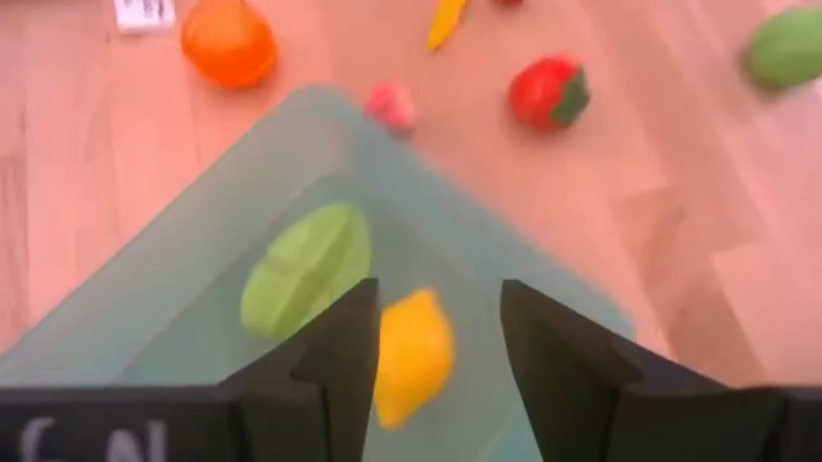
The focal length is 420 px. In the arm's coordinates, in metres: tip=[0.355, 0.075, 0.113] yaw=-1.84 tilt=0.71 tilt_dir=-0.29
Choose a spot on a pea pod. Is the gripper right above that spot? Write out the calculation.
Pea pod: at (315, 263)
Where the gripper would land: (429, 330)
Gap right in the image ~ -0.051 m
Gap up in the image ~ 0.026 m
Image right, in the arm's axes = (cos(yaw), sin(yaw)) = (cos(-1.84), sin(-1.84)) = (-0.266, -0.964)
Image up, in the arm's axes = (-sin(yaw), cos(yaw)) = (0.964, -0.266)
Move = gap right * image right + gap up * image up = -0.051 * (-0.266, -0.964) + 0.026 * (0.964, -0.266) = (0.039, 0.042) m
New position = tip + move = (0.355, 0.075) + (0.039, 0.042) = (0.394, 0.117) m
Length of the move = sqrt(0.039**2 + 0.042**2) = 0.057 m
Lined up (within 0.02 m)? 0.057 >= 0.02, so no
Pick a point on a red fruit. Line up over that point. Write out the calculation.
Red fruit: at (549, 98)
Where the gripper would land: (429, 330)
Gap right in the image ~ 0.070 m
Gap up in the image ~ 0.130 m
Image right, in the arm's axes = (cos(yaw), sin(yaw)) = (cos(-1.84), sin(-1.84)) = (-0.266, -0.964)
Image up, in the arm's axes = (-sin(yaw), cos(yaw)) = (0.964, -0.266)
Move = gap right * image right + gap up * image up = 0.070 * (-0.266, -0.964) + 0.130 * (0.964, -0.266) = (0.107, -0.102) m
New position = tip + move = (0.355, 0.075) + (0.107, -0.102) = (0.462, -0.027) m
Length of the move = sqrt(0.107**2 + (-0.102)**2) = 0.148 m
Lined up already (within 0.02 m)? 0.148 >= 0.02, so no
